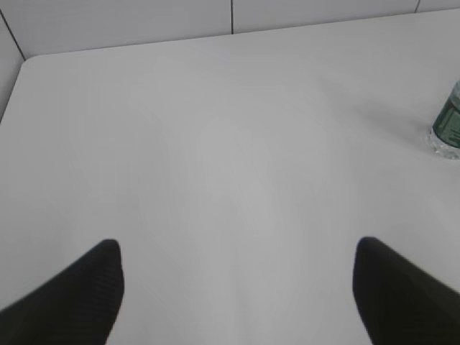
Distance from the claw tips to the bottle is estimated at 43.5 cm.
